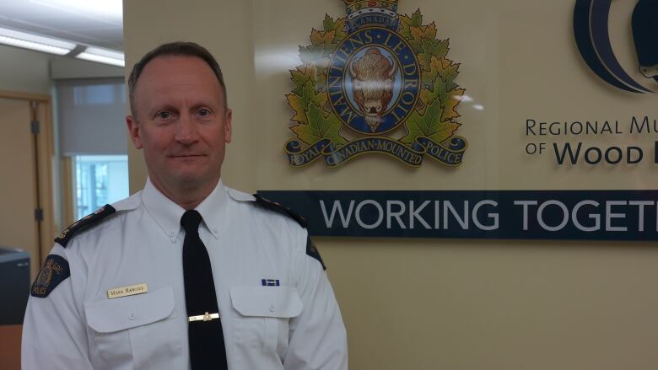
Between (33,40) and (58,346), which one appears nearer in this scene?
(58,346)

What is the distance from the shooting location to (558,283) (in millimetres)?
1743

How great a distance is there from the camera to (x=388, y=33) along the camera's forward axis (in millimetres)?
1801

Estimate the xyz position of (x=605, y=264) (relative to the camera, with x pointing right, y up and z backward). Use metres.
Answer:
(0.83, -0.24, -1.71)

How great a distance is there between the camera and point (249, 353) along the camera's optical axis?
4.19ft

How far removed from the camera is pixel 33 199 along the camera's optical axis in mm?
5906

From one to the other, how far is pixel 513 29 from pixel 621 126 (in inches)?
16.8

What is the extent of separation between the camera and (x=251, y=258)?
1.37m

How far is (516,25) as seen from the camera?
68.2 inches

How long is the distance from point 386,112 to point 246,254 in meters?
0.70

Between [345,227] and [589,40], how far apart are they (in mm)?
930

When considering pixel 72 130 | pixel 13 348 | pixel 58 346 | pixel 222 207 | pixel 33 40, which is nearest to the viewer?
pixel 58 346

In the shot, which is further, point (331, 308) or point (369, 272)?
point (369, 272)

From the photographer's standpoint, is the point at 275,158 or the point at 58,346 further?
the point at 275,158

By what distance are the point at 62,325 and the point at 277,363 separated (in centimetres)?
47

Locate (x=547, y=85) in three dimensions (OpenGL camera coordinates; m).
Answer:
(0.66, 0.30, -1.71)

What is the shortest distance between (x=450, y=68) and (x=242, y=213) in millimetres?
803

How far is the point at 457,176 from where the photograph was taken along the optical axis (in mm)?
1778

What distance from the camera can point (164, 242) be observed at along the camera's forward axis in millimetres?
1327

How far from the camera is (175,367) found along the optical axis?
1.23 meters

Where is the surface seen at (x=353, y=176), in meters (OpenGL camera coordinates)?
(0.08, 0.03, -1.86)

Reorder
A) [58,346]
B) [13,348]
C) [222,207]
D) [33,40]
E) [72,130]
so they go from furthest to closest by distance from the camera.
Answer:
[72,130] > [33,40] > [13,348] > [222,207] > [58,346]

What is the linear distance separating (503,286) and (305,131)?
31.5 inches
